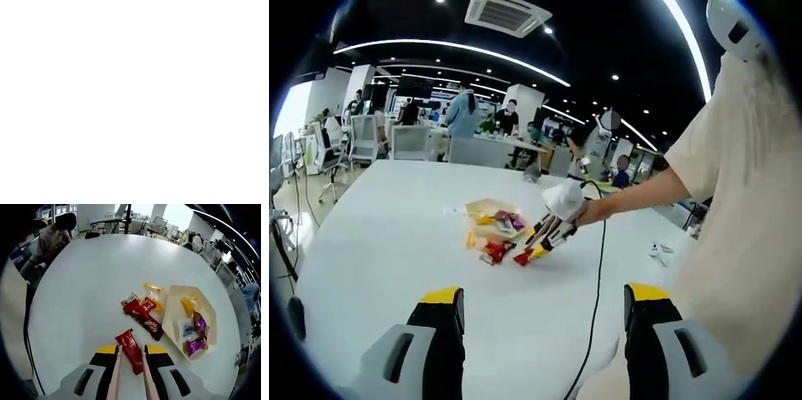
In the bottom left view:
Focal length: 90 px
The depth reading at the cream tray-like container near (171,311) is 0.193 m.
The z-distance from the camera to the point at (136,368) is 0.123 m.
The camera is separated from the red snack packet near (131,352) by 0.134 m.
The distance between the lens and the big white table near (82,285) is 0.199 m.
